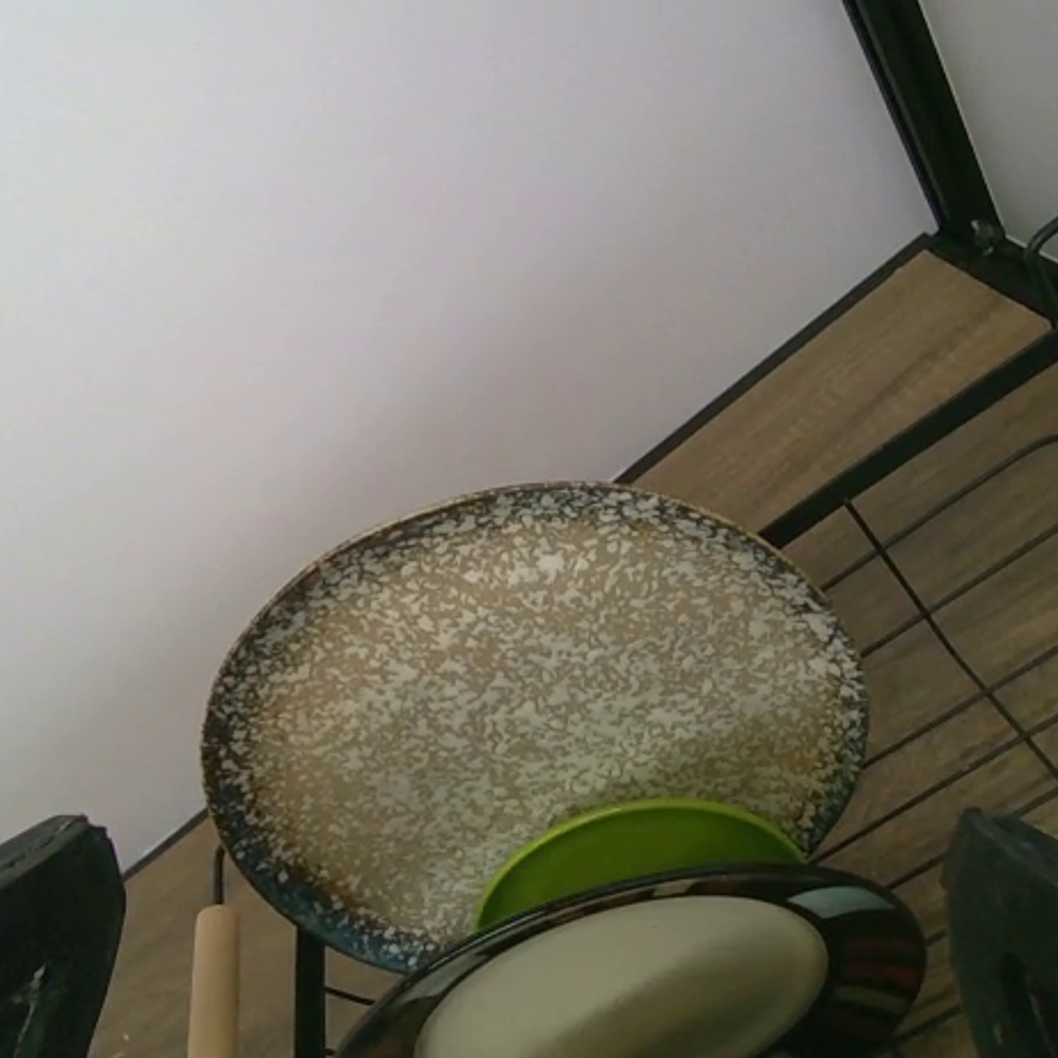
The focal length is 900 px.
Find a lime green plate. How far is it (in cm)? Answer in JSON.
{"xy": [633, 841], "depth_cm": 36.1}
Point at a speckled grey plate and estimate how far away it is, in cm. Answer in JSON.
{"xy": [520, 676], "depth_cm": 36.0}
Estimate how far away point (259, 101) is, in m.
0.52
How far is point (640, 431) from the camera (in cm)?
70.2
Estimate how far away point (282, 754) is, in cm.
36.7
